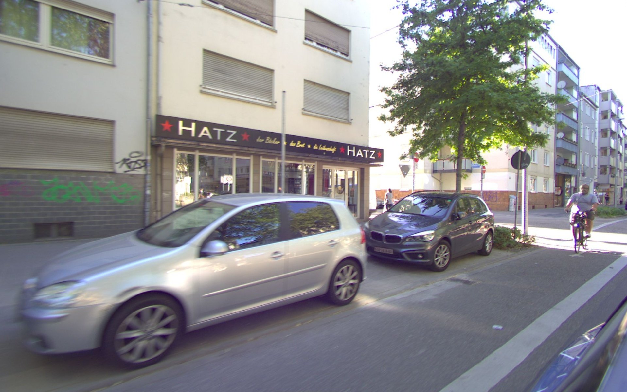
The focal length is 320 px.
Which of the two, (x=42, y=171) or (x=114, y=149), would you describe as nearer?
(x=42, y=171)

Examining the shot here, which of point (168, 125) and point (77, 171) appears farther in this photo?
point (168, 125)

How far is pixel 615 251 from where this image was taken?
8.96 m

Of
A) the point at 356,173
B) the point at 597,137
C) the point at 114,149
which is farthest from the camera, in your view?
the point at 597,137

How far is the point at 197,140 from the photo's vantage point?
10.2 m

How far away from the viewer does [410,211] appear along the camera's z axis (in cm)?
735

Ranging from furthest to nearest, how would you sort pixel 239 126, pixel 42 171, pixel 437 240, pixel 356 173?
pixel 356 173
pixel 239 126
pixel 42 171
pixel 437 240

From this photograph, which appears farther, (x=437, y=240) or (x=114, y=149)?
(x=114, y=149)

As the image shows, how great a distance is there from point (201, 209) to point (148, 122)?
674cm

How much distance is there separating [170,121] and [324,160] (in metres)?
6.41

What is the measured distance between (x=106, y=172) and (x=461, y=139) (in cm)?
1112

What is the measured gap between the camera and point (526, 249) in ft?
30.5

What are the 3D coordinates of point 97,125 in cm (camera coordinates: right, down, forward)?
(-578, -182, 861)

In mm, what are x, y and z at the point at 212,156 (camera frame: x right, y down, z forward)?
(-3681, -1383, 11772)

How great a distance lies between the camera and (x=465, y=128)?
37.3ft

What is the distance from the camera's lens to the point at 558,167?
117 feet

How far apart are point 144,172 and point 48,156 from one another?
217 centimetres

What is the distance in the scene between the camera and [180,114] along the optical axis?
32.5ft

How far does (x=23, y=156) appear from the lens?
25.2 ft

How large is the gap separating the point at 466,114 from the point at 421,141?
271 cm

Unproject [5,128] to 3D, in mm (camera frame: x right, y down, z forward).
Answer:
(-7166, -1523, 7456)

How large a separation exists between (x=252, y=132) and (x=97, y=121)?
173 inches

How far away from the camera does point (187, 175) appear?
1546 cm
